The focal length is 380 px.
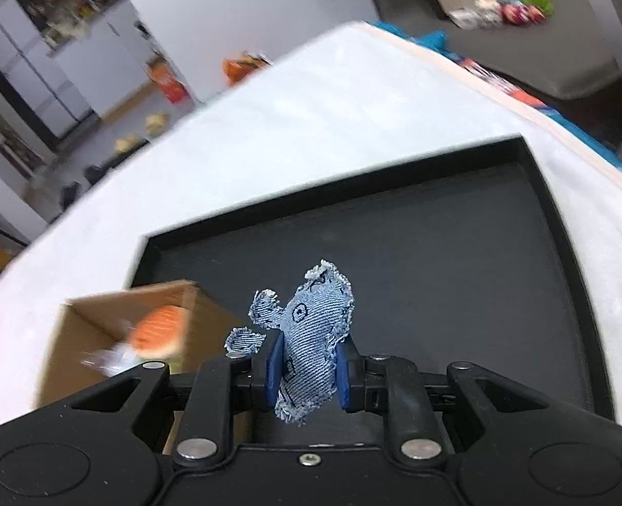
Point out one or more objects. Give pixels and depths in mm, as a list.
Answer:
- box [95,334]: 291 mm
- frayed denim toy [315,334]: 127 mm
- tray [453,268]: 265 mm

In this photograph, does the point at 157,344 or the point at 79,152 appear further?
the point at 79,152

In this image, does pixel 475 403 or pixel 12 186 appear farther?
pixel 12 186

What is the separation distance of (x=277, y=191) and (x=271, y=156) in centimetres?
6.6

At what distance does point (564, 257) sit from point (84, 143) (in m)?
2.982

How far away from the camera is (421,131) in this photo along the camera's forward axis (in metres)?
0.364

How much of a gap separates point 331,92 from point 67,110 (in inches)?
120.70

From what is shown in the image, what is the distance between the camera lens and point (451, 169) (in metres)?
0.299

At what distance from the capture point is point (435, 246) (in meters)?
0.281

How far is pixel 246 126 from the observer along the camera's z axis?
0.521 metres

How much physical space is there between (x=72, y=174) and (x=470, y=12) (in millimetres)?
2462

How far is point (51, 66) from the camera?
2228 mm

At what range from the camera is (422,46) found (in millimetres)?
446

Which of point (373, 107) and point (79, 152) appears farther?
point (79, 152)

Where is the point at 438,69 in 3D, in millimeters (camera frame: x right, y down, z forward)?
(155, -222, 406)

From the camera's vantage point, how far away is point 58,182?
220.1 centimetres

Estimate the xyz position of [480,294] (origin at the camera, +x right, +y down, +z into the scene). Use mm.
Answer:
(118, 29, 246)

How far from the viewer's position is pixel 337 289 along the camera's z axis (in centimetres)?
13.5
